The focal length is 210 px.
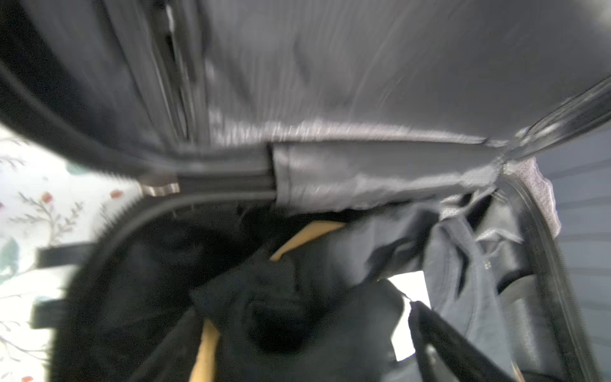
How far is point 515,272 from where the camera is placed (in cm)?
23.6

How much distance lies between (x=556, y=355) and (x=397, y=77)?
30.7 centimetres

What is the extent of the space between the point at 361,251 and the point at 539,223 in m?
0.209

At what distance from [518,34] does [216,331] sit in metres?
0.199

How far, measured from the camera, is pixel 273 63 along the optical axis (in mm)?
89

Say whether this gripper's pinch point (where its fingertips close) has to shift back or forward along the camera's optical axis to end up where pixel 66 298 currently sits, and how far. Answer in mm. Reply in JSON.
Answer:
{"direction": "back", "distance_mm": 20}

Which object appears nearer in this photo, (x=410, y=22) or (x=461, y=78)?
(x=410, y=22)

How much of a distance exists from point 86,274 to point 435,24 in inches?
6.47

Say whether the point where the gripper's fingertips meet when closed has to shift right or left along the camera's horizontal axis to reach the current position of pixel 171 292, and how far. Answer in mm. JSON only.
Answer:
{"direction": "left", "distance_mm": 67}

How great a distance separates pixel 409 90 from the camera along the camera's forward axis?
12.1cm

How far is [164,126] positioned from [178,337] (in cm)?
8.0

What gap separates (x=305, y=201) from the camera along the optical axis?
5.00 inches

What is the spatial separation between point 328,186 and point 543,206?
0.871 ft

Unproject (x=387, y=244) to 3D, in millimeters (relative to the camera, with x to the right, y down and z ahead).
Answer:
(67, 41, 175)

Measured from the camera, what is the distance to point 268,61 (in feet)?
0.291

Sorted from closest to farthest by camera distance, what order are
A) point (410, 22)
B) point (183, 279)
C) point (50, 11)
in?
point (50, 11) < point (410, 22) < point (183, 279)

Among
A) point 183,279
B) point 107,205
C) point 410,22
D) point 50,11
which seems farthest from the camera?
point 107,205

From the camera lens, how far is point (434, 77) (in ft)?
0.383

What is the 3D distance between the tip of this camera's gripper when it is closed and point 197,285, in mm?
64

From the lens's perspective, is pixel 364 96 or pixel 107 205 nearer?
pixel 364 96

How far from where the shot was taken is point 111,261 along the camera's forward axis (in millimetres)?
83

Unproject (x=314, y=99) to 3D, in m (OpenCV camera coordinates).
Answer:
(0.005, -0.044, 0.110)

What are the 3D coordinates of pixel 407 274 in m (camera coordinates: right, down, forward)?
(0.077, 0.059, 0.163)

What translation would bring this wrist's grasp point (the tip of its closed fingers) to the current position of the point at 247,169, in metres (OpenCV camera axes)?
(-0.030, -0.062, 0.018)

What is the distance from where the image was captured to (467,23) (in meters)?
0.094

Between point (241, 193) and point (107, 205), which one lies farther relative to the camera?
point (107, 205)

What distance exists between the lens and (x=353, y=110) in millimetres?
125
